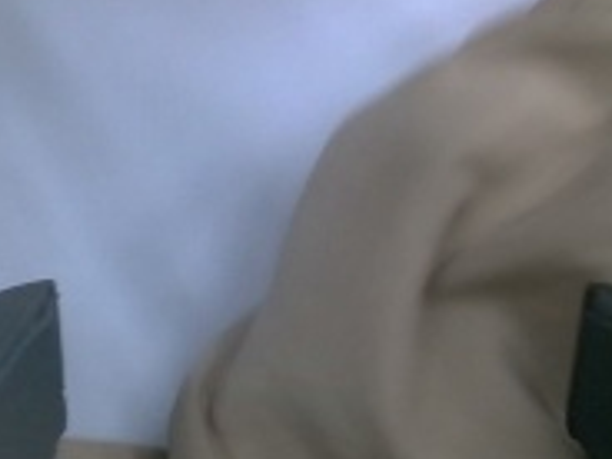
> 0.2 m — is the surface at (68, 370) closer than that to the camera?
Yes.
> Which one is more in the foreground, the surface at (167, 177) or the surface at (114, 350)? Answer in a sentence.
The nearer one is the surface at (114, 350).
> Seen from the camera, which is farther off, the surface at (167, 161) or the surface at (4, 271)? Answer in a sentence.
The farther one is the surface at (167, 161).
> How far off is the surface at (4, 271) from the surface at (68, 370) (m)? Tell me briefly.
~0.026 m
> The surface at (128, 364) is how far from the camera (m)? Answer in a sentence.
I'd estimate 0.134 m.
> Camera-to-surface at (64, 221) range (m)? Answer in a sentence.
The depth is 0.150 m.
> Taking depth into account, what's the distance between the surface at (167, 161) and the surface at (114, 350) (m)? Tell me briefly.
Roughly 0.048 m in a straight line.
